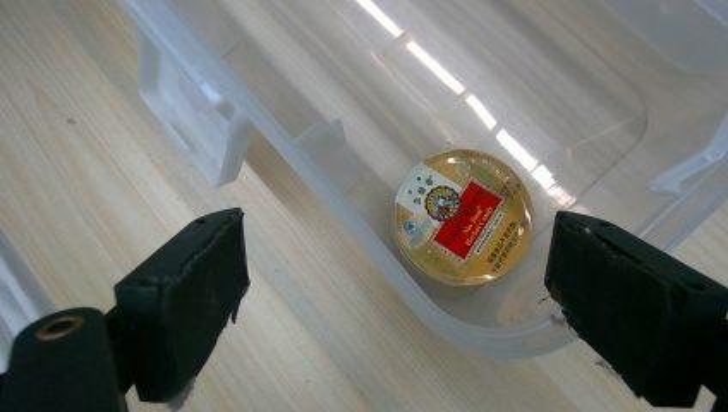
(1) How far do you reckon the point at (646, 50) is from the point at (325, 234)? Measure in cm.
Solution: 22.3 centimetres
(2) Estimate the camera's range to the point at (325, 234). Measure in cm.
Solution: 21.6 centimetres
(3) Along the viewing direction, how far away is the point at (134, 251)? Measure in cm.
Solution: 22.0 centimetres
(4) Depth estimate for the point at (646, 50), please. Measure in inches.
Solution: 8.8 inches
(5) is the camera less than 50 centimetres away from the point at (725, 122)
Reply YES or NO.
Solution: YES
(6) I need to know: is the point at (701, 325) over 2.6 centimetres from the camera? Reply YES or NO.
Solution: YES
